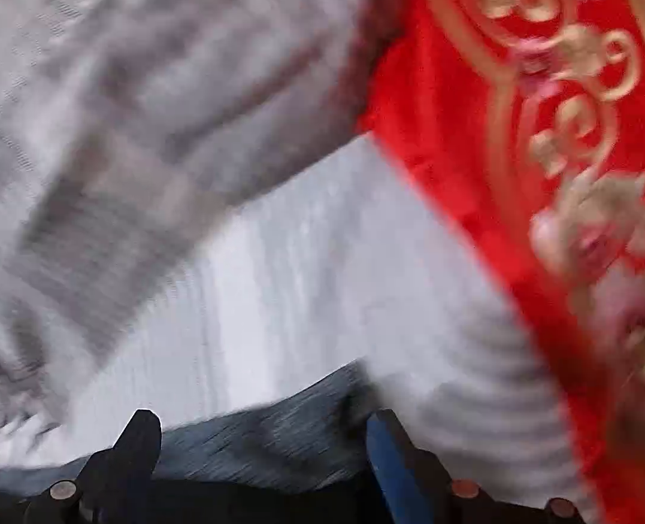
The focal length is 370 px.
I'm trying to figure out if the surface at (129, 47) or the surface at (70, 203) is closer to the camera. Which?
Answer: The surface at (129, 47).
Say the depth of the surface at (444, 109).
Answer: 17.5 cm.
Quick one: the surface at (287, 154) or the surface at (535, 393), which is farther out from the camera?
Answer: The surface at (287, 154).
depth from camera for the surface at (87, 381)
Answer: 33.8 cm.
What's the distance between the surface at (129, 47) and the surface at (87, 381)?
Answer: 35.2 cm.
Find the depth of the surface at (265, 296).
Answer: 24.2 cm.
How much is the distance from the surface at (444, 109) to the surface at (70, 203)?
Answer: 24.3 cm.
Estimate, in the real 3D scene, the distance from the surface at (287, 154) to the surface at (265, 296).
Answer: 10.1 cm.
